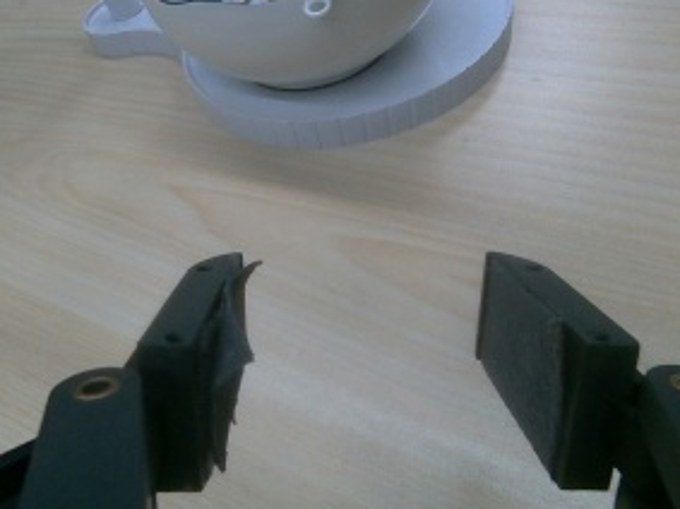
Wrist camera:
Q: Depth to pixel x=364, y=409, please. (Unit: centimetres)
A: Close to 15.8 cm.
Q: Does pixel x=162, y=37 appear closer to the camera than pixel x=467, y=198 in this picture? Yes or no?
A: No
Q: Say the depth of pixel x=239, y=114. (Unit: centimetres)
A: It's about 23.5 cm away.
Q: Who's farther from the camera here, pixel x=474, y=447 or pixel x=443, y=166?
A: Pixel x=443, y=166 is deeper.
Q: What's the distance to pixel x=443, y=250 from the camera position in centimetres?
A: Roughly 18.8 cm.
